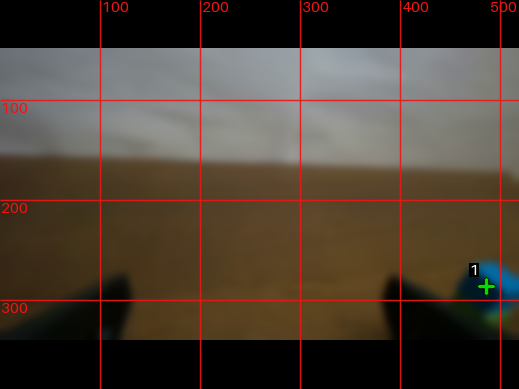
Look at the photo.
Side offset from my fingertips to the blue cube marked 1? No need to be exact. 19 cm right
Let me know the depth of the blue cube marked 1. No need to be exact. 21 cm
